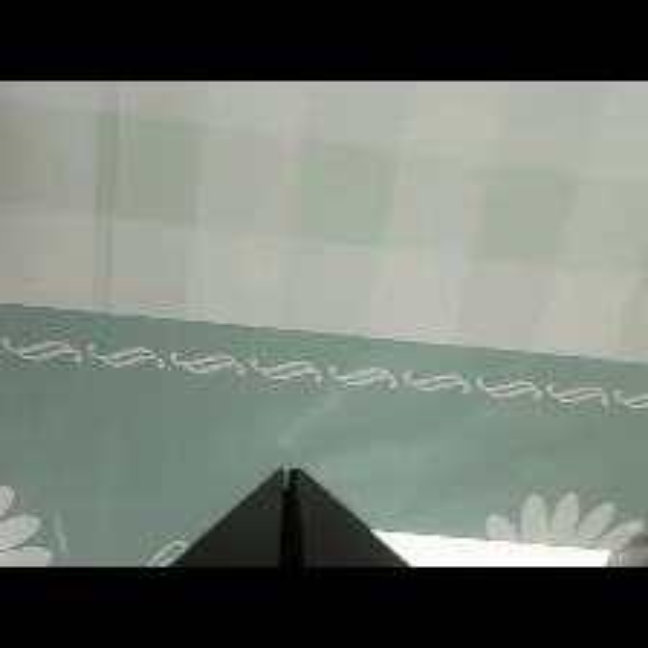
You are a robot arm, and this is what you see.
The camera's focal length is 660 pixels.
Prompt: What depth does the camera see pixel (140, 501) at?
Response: 33.0 cm

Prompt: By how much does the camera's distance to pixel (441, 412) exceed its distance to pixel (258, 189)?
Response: 4.4 cm

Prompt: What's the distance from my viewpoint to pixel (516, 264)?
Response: 31.4 cm

